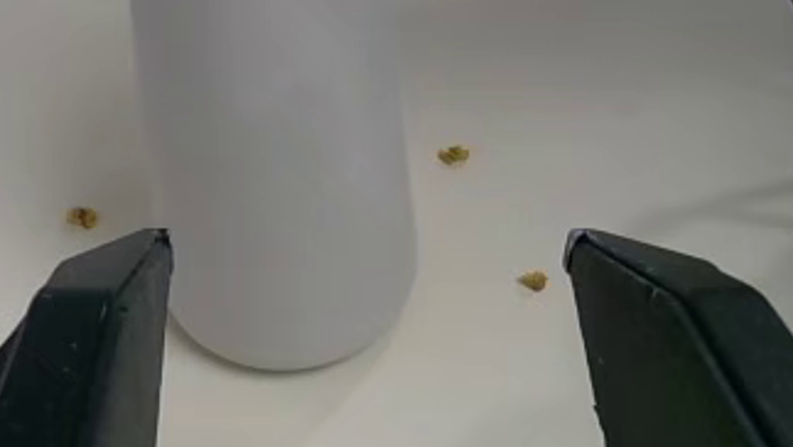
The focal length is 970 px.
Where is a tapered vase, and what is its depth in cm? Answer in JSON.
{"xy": [273, 94], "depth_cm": 20.2}
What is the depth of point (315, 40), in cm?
20.1
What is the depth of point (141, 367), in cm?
8.4
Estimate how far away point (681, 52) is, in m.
0.34
